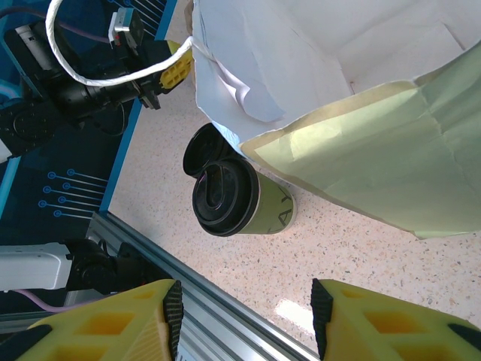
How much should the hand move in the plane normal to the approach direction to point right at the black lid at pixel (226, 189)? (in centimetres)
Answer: Left 1.8 centimetres and down 6.9 centimetres.
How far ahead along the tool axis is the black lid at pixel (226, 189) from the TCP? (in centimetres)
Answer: Approximately 20.3 centimetres.
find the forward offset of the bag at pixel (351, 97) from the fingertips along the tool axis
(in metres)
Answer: Approximately 0.010 metres.
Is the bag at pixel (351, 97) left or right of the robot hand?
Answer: Right.
